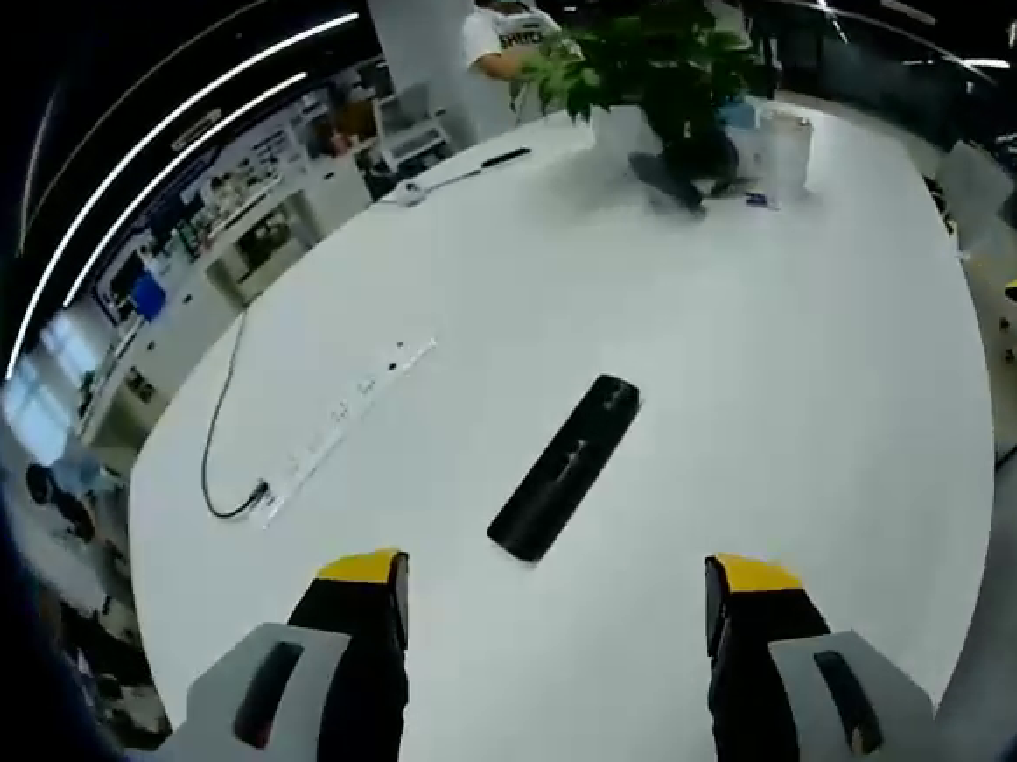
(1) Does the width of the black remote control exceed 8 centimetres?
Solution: No
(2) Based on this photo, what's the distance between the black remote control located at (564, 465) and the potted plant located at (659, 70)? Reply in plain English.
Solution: That's roughly 49.6 centimetres.
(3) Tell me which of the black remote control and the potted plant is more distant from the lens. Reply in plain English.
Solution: Probably the potted plant.
